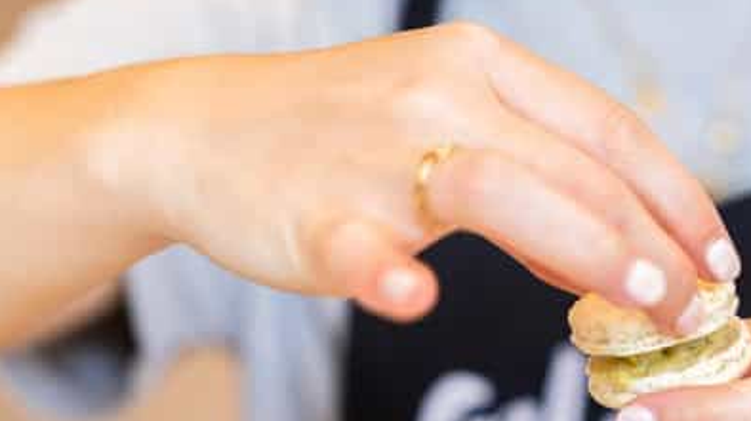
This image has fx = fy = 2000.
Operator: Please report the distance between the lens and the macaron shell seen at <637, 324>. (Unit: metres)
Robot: ~0.488 m
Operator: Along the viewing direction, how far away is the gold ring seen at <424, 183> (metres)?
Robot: ~0.446 m
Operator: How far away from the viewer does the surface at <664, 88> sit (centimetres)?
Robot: ~70.4 cm
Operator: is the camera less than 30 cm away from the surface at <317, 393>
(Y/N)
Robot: N
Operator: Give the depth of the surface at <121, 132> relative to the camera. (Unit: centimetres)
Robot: ~48.0 cm
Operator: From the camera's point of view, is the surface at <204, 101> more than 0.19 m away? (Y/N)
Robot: Y
